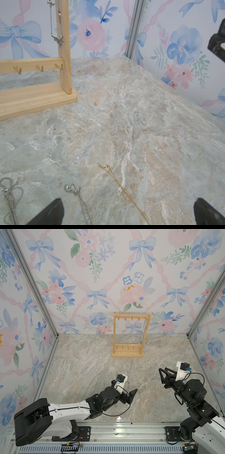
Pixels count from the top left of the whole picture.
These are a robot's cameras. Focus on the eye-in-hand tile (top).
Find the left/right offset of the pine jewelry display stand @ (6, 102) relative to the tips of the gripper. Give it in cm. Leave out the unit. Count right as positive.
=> -27.6
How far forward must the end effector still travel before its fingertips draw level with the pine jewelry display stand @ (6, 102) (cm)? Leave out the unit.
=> 23.3
